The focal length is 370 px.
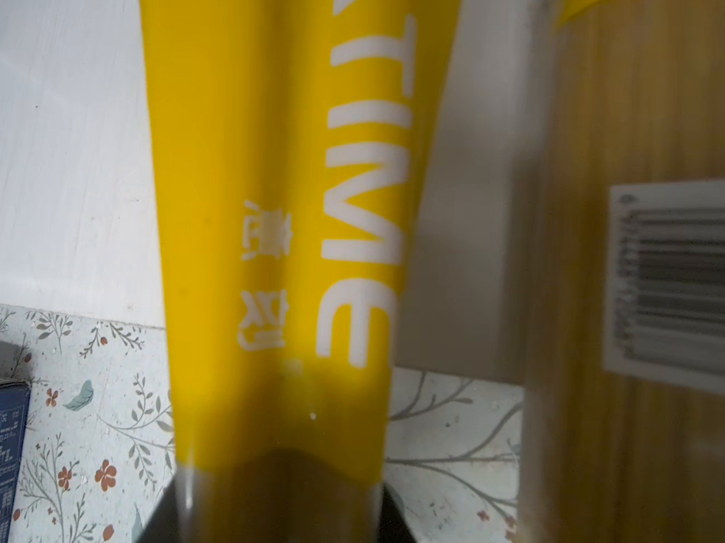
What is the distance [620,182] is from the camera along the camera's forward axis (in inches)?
3.89

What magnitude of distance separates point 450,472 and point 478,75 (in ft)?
0.50

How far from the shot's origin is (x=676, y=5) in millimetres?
99

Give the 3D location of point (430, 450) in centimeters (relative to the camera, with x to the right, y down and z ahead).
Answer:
(2.8, 7.4, 18.4)

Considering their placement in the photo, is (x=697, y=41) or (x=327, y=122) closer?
(x=327, y=122)

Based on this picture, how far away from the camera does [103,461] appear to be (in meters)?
0.21

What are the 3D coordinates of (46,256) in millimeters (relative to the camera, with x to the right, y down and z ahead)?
(-160, -6, 159)

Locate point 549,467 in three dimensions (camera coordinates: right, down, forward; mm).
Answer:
(42, 43, 103)

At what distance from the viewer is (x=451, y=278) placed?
12.3 cm

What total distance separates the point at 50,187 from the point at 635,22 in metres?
0.24

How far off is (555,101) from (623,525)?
96mm

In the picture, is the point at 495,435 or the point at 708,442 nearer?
the point at 708,442

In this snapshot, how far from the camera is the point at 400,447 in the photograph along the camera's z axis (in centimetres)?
18.6

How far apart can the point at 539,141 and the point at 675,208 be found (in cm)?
4.1

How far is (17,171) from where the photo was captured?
0.17m

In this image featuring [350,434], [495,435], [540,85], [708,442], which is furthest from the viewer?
[495,435]

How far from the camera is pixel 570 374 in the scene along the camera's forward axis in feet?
0.33

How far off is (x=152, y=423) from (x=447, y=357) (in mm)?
184

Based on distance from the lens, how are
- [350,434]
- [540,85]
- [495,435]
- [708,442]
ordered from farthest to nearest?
[495,435] > [540,85] > [708,442] > [350,434]

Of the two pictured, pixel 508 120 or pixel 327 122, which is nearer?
pixel 327 122

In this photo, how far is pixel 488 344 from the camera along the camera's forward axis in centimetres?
12.0

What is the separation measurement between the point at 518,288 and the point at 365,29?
8.4cm

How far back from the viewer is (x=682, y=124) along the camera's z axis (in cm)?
9.6
